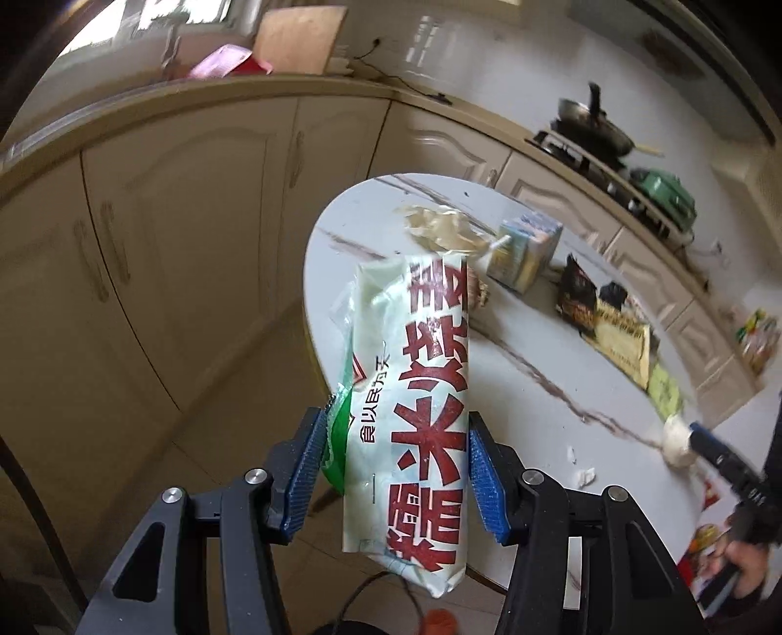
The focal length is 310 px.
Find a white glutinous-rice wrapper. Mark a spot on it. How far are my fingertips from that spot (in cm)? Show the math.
Where the fingertips would meet: at (391, 420), depth ≈ 13.1 cm
White glutinous-rice wrapper: at (405, 461), depth ≈ 10.2 cm
Forward = object depth - fingertip depth = 10.2 - 13.1 = -2.9 cm
Right of the fingertips ≈ 0.5 cm
Down from the fingertips ≈ 0.8 cm
Straight-line distance = √(forward² + right² + down²) = √((-2.9)² + 0.5² + 0.8²) = 3.0 cm
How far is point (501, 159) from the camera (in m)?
0.733
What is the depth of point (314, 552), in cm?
62.3
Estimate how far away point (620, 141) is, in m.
0.634
